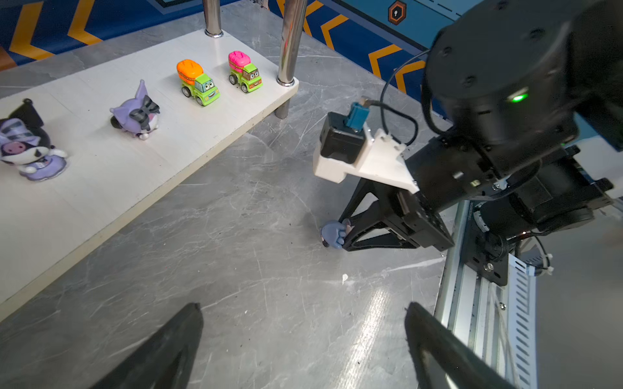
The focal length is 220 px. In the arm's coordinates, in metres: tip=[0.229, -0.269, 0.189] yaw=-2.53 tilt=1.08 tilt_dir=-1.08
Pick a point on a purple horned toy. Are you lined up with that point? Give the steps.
Purple horned toy: pixel (135, 118)
Going straight down, the gripper lands at: (270, 334)
Error right in the picture ≈ -0.157 m
Error up in the picture ≈ 0.169 m
Picture right, in the arm's axes = (cos(yaw), sin(yaw)) = (cos(-2.53), sin(-2.53)) = (-0.819, -0.574)
Picture up, in the arm's axes = (-sin(yaw), cos(yaw)) = (0.574, -0.819)
Move = error right * picture right + error up * picture up = -0.157 * (-0.819, -0.574) + 0.169 * (0.574, -0.819) = (0.226, -0.048) m
Goal = tip + move = (0.229, -0.269) + (0.226, -0.048) = (0.455, -0.317) m
Distance to move = sqrt(0.226^2 + (-0.048)^2) = 0.231 m
Lined up (within 0.02 m)? 0.231 >= 0.02, so no
